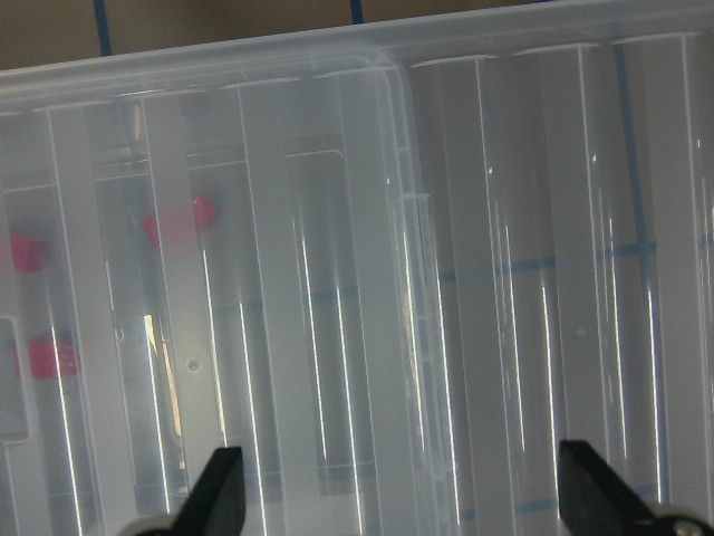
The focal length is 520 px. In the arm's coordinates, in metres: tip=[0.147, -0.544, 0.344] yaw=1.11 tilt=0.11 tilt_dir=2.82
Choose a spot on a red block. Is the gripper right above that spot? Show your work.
Red block: pixel (28, 250)
Going straight down, the gripper lands at: (379, 326)
Gap right in the picture ≈ -0.283 m
Gap up in the picture ≈ 0.077 m
Picture right, in the arm's axes = (cos(yaw), sin(yaw)) = (cos(1.11), sin(1.11)) = (0.445, 0.896)
Picture up, in the arm's axes = (-sin(yaw), cos(yaw)) = (-0.896, 0.445)
Move = gap right * picture right + gap up * picture up = -0.283 * (0.445, 0.896) + 0.077 * (-0.896, 0.445) = (-0.195, -0.219) m
Target = tip + move = (0.147, -0.544) + (-0.195, -0.219) = (-0.048, -0.763) m
Distance to move = sqrt((-0.195)^2 + (-0.219)^2) = 0.293 m
Lined up (within 0.02 m)? 0.293 >= 0.02, so no
